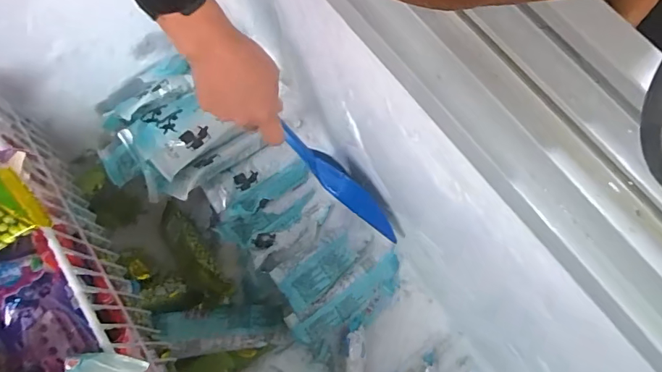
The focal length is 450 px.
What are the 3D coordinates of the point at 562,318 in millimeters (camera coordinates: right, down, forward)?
(170, 98, 325)

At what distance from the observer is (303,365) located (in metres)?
0.61

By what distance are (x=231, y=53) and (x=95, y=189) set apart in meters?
0.33

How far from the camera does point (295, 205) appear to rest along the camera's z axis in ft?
2.03

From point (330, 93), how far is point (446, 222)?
185mm

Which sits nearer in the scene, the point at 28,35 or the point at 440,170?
the point at 440,170

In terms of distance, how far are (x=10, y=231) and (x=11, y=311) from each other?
0.286 ft

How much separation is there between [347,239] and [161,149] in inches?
10.72

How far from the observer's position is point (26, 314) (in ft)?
1.25

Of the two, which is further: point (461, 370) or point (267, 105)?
point (461, 370)

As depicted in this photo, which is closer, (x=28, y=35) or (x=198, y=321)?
(x=28, y=35)

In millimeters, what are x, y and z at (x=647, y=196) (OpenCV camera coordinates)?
(168, 6, 236)

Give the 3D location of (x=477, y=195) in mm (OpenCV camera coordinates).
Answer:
(104, 6, 316)

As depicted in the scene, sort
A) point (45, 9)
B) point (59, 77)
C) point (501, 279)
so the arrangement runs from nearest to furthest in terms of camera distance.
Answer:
point (501, 279) < point (45, 9) < point (59, 77)

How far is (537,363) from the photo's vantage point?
439mm

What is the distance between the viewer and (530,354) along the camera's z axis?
439 millimetres

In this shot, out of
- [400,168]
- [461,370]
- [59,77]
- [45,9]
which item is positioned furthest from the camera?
[461,370]

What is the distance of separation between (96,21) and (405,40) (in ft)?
1.33

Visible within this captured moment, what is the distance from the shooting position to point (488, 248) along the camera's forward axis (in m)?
0.37

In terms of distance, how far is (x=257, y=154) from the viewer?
0.61m

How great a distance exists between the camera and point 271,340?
0.61m

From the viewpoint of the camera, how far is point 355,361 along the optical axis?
584 millimetres

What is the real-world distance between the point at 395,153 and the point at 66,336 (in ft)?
1.09
